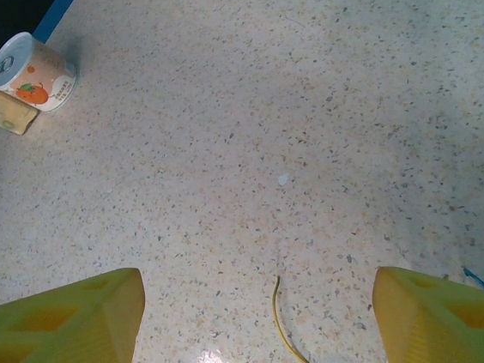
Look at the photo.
(1) How far must the jaws travel forward to reach the level of the can @ (33, 71)?
Solution: roughly 308 mm
(2) Is the can @ (33, 71) on the left or right of the gripper as seen in the photo?
Solution: left
